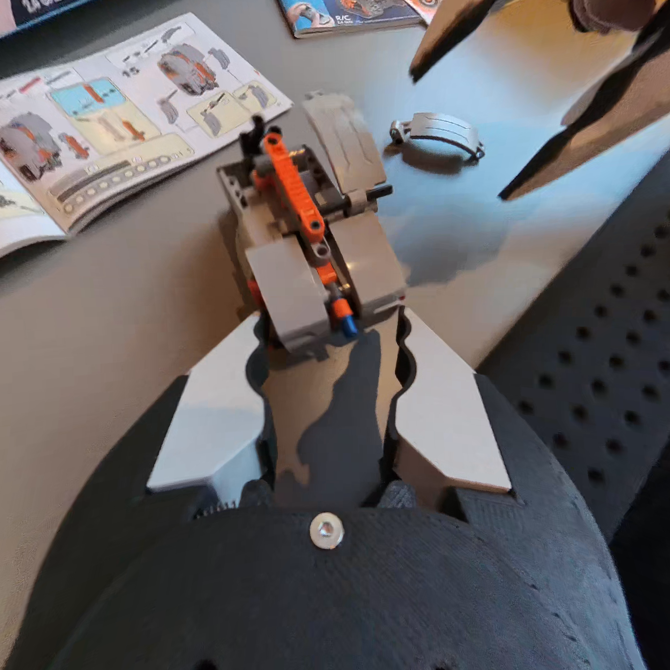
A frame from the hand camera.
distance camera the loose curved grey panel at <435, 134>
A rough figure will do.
207 mm
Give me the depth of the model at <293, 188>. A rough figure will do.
123 mm
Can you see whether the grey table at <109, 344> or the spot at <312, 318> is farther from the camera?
the grey table at <109, 344>
